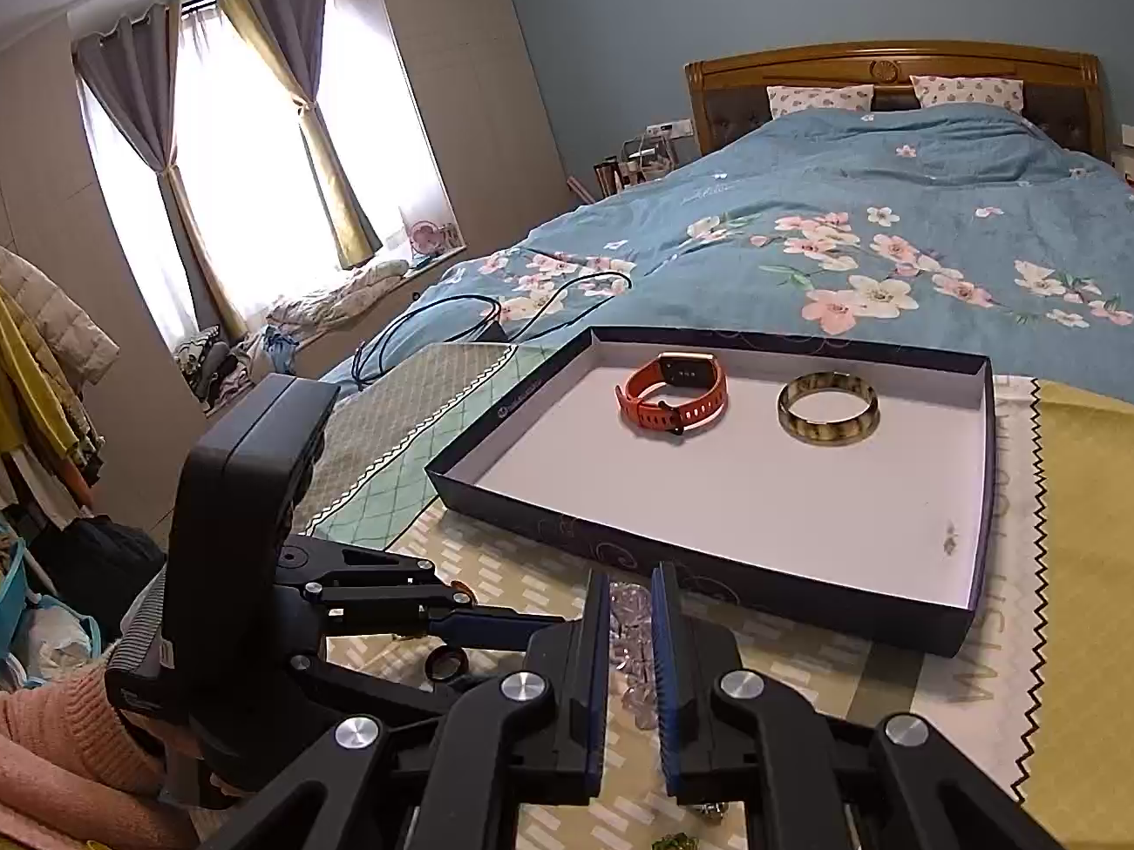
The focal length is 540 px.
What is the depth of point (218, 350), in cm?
162.3
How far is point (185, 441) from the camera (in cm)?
148.2
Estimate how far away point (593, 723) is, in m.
0.076
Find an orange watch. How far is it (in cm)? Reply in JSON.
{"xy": [683, 371], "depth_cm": 35.8}
